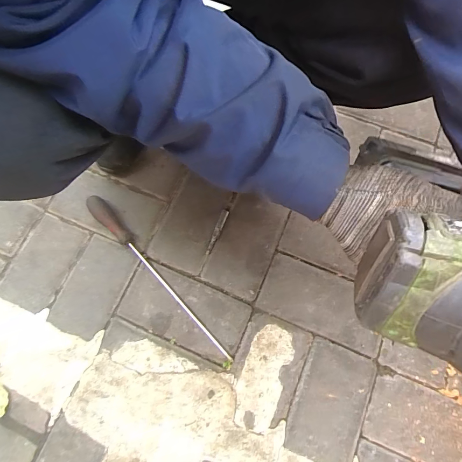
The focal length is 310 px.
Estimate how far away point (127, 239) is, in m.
0.490
